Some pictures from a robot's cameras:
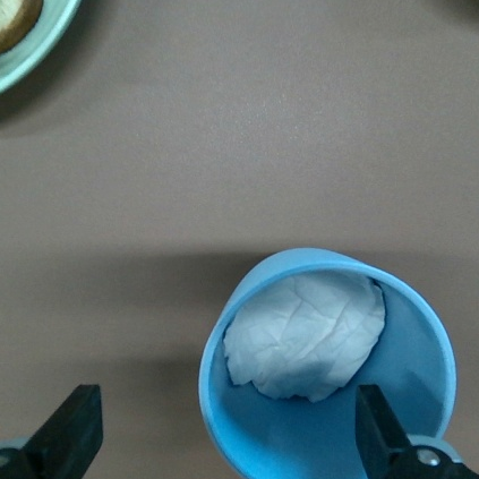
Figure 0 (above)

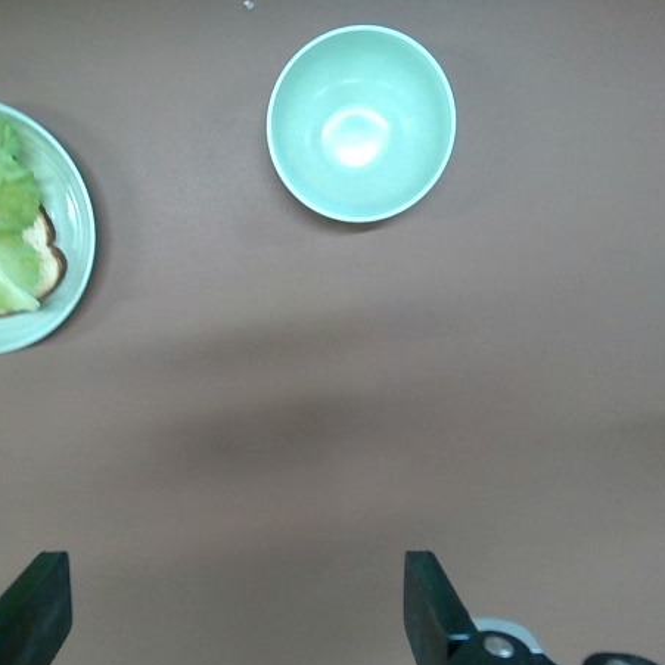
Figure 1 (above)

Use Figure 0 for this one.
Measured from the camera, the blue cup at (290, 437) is 6.8 inches away.
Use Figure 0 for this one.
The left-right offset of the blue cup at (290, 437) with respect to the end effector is 0.9 inches right.
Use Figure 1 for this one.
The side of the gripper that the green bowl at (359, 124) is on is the right.
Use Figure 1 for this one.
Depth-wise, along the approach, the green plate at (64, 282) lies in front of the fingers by 12.5 inches.
